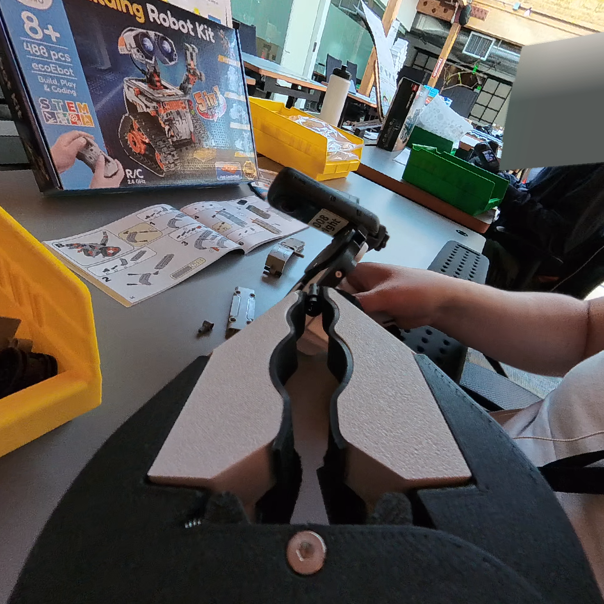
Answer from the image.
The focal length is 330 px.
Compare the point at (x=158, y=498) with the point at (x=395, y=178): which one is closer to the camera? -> the point at (x=158, y=498)
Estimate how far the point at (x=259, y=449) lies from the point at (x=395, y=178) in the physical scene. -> roughly 1.132 meters
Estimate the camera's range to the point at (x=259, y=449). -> roughly 0.068 meters
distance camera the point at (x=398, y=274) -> roughly 0.347 meters
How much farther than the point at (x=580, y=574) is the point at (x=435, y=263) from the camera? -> roughly 0.540 meters
